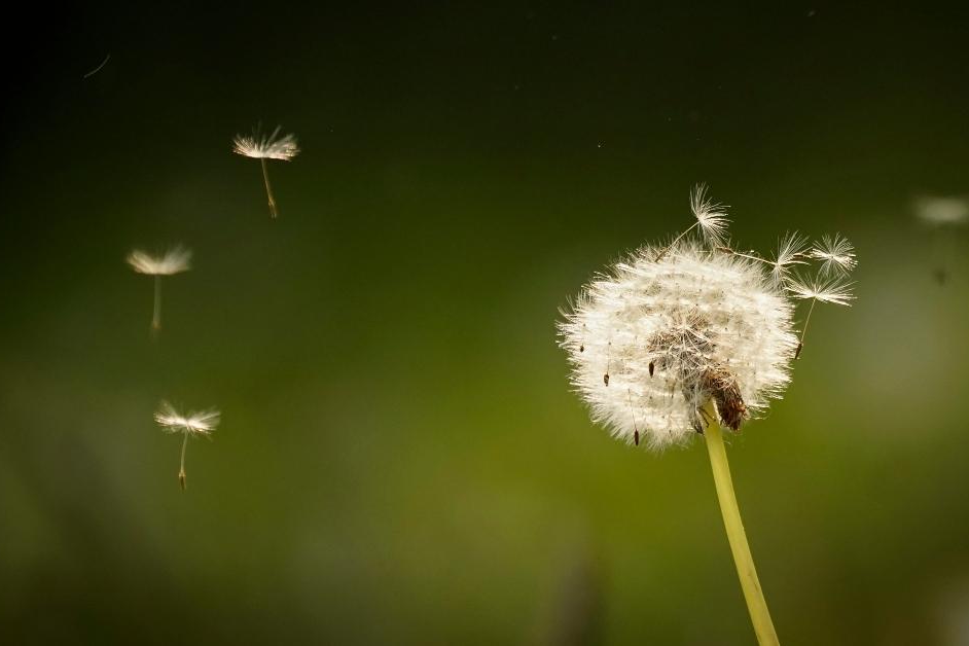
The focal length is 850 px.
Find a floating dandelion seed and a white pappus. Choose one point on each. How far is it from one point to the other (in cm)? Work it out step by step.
Floating dandelion seed: pixel (267, 152), depth ~ 14.2 cm
White pappus: pixel (693, 331), depth ~ 11.8 cm
Difference in the image plane ~ 7.3 cm
Depth difference = 14.2 - 11.8 = 2.4 cm
Total distance = sqrt(difference in the image plane**2 + depth difference**2) = sqrt(7.3**2 + 2.4**2) = 7.7 cm
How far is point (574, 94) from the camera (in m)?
0.139
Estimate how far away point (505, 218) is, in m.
0.139
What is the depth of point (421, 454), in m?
0.139
